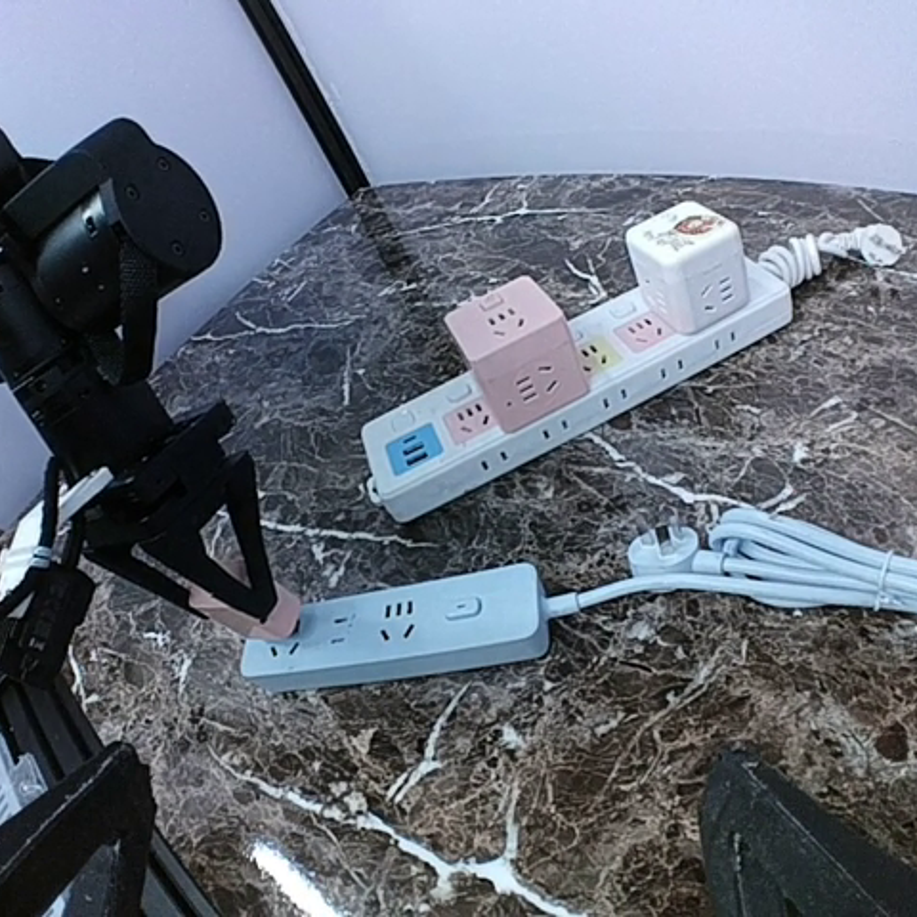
Sideways direction to move the gripper away from the pink cube at (511, 333)? left
In the photo, is the pink cube at (511, 333) further right or further left than the white cube at (684, 249)? left
In the picture, would the white power strip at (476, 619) be moved right or left to get to the white cube at (684, 249)? right
